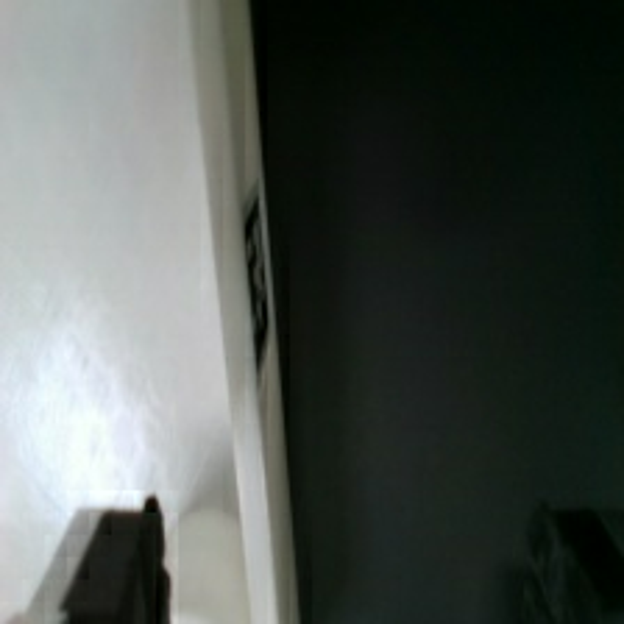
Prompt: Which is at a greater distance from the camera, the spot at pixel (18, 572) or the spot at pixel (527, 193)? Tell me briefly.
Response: The spot at pixel (18, 572), it's more distant.

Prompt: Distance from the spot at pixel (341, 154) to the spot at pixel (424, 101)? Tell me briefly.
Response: Roughly 23 millimeters.

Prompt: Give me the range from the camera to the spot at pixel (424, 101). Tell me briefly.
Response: The spot at pixel (424, 101) sits about 113 millimeters away.

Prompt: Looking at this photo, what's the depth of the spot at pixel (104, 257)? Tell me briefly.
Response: That's 121 millimeters.

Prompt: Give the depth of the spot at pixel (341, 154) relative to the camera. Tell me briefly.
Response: Roughly 116 millimeters.

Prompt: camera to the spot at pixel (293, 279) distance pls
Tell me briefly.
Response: Roughly 123 millimeters.

